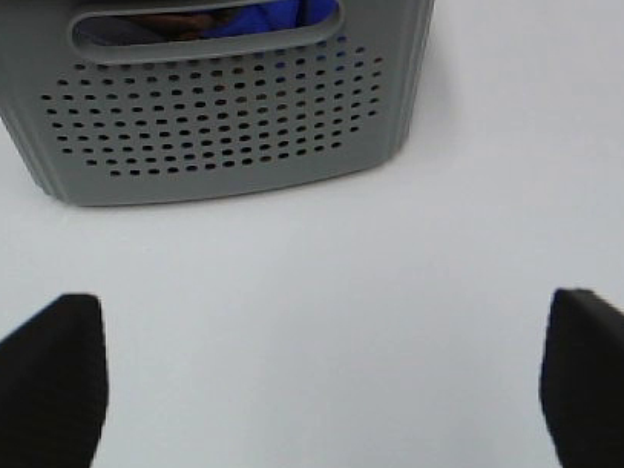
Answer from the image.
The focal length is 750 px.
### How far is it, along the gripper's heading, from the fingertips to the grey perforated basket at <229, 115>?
Around 26.7 cm to go.

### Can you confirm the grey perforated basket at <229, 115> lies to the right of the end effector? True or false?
False

